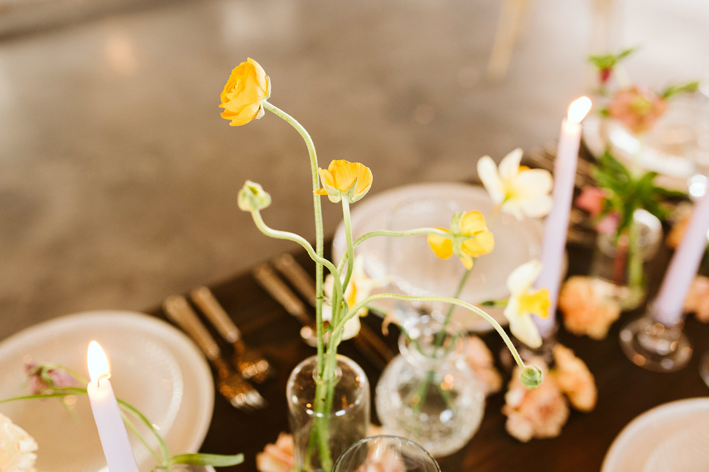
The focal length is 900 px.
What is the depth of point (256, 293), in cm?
101.6
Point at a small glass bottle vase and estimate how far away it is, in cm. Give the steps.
Pixel: (430, 388)
Opposite edges: (422, 316), (437, 456)
Apparent span = √((437 - 422)² + (456 - 316)²) = 141 px
Real span ≈ 13.3 cm
Depth = focal length · real span / apparent span = 900 · 13.3 / 141 = 84.9 cm
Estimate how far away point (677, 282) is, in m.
0.893
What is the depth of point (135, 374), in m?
0.883
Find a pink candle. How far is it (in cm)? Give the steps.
Pixel: (560, 207)
Opposite edges: (543, 337), (581, 97)
Apparent span = √((581 - 543)² + (337 - 97)²) = 243 px
Real span ≈ 21.7 cm
Depth = focal length · real span / apparent span = 900 · 21.7 / 243 = 80.4 cm
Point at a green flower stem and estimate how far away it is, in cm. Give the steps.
Pixel: (317, 216)
Opposite edges: (289, 114), (319, 367)
Apparent span = √((319 - 289)² + (367 - 114)²) = 255 px
Real span ≈ 18.7 cm
Depth = focal length · real span / apparent span = 900 · 18.7 / 255 = 66.0 cm
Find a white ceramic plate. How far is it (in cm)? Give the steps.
Pixel: (418, 252)
Opposite edges: (340, 226), (538, 257)
Apparent span = √((538 - 340)² + (257 - 226)²) = 200 px
Real span ≈ 21.9 cm
Depth = focal length · real span / apparent span = 900 · 21.9 / 200 = 98.5 cm
